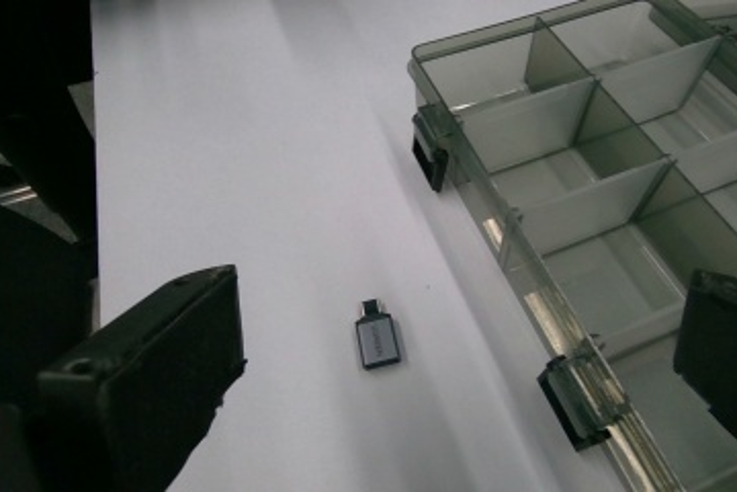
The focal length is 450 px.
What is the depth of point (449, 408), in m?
0.161
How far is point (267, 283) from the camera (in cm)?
19.0
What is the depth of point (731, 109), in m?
0.210
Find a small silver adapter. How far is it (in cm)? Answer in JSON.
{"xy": [377, 339], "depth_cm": 16.8}
